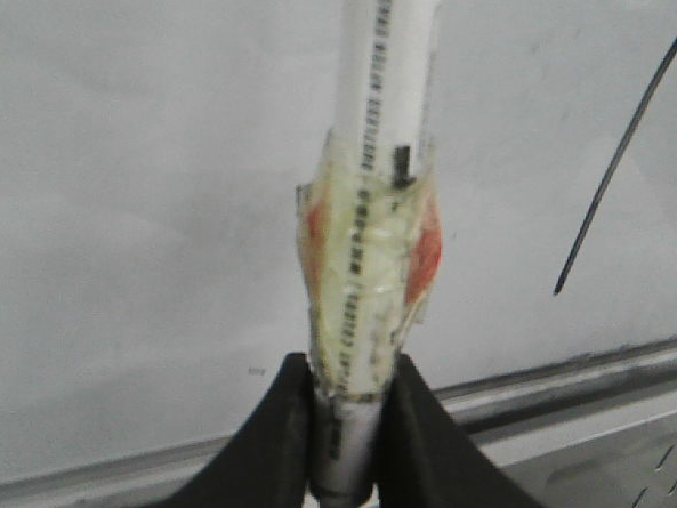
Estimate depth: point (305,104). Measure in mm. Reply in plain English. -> The camera sees point (305,104) at a depth of 129 mm.
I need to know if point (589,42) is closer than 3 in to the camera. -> No
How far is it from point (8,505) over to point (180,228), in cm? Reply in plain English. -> The estimated distance from point (180,228) to point (8,505) is 9.4 cm.
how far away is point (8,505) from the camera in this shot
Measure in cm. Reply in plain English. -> Point (8,505) lies at roughly 15.8 cm from the camera.
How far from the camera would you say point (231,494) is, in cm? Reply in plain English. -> In camera coordinates, point (231,494) has a depth of 6.8 cm.
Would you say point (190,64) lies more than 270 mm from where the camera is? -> No
